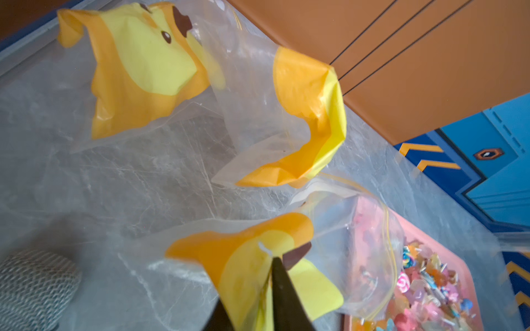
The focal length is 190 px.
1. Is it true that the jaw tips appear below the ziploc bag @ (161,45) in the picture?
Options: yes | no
yes
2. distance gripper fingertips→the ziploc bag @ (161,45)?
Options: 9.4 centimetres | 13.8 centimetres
13.8 centimetres
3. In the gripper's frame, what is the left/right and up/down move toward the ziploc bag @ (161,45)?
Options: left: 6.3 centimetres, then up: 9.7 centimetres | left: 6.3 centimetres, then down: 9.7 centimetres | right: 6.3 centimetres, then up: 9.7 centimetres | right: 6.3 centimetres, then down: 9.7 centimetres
left: 6.3 centimetres, then up: 9.7 centimetres
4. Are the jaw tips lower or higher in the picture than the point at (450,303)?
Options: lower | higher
higher
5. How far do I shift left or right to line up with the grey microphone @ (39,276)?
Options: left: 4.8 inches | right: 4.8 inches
left: 4.8 inches
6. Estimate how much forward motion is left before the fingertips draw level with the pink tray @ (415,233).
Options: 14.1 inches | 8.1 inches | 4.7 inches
8.1 inches
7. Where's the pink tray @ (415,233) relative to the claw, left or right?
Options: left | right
right
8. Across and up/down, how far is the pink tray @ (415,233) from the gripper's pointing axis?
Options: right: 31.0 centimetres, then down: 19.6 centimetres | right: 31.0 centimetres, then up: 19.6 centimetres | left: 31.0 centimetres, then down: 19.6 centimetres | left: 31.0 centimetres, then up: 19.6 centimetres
right: 31.0 centimetres, then down: 19.6 centimetres
